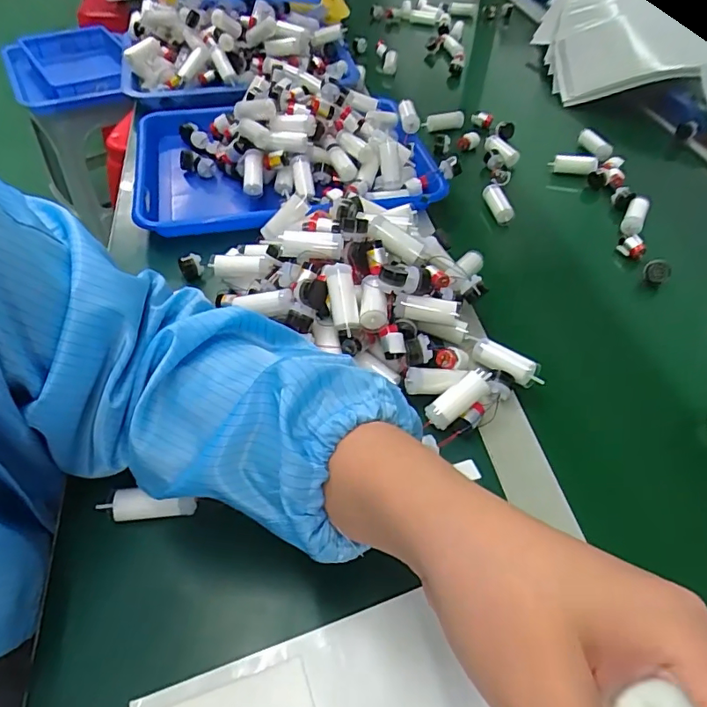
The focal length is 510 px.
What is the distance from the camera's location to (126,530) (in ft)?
1.063

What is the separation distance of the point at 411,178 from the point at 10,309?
0.455 metres

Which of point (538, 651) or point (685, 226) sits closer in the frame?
point (538, 651)

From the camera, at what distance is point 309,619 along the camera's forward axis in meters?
0.304

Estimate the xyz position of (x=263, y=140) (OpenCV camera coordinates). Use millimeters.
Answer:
(-95, -226, 543)

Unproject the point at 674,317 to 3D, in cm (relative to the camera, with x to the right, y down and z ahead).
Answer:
(56.0, -6.2, 89.6)

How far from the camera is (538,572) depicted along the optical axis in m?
0.172

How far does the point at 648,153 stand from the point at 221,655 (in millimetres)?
886

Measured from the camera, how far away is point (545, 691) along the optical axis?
0.159 meters

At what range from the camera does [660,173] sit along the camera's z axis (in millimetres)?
808

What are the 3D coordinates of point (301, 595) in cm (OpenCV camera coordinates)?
(-3.2, 14.7, 31.1)

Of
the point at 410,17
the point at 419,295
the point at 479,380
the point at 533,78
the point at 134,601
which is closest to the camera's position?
the point at 134,601

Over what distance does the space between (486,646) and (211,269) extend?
15.15 inches

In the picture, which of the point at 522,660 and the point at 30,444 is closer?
the point at 522,660

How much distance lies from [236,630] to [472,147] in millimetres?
632

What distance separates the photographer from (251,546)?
12.81 inches

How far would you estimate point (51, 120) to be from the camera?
65.16 inches

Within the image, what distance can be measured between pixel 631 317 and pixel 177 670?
898 millimetres

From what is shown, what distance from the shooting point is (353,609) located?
30.2 centimetres

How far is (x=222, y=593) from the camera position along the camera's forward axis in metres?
0.315

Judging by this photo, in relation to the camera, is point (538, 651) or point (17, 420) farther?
point (17, 420)

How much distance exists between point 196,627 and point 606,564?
0.791 feet

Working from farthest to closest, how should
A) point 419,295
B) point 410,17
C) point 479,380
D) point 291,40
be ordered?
1. point 410,17
2. point 291,40
3. point 419,295
4. point 479,380
